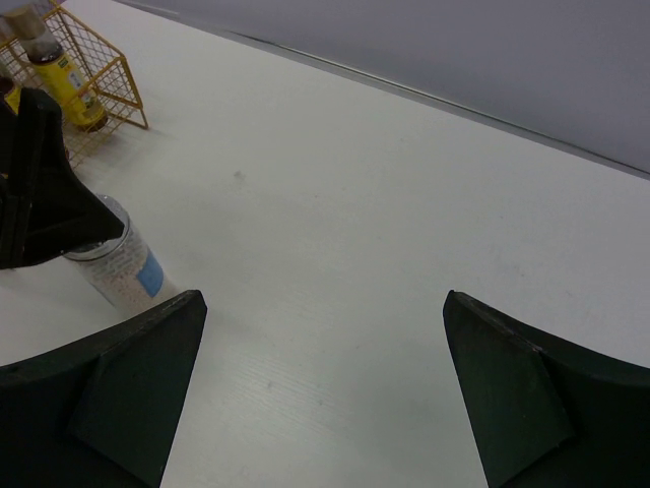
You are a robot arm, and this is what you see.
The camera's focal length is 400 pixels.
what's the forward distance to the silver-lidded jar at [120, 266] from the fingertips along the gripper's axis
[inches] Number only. 4
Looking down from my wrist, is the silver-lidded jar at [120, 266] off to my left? yes
